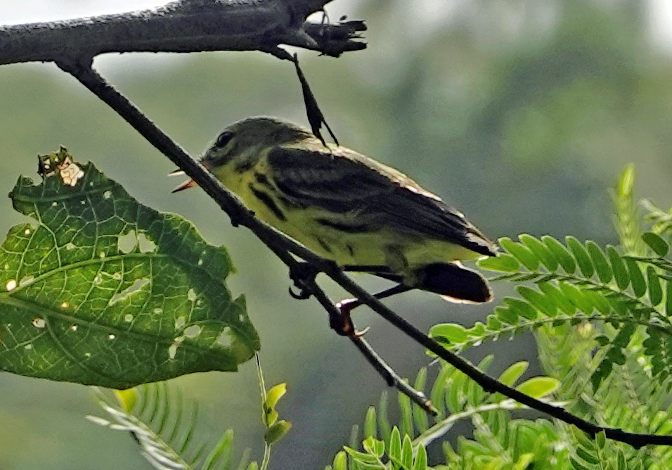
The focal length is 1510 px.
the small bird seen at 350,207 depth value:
394 mm.
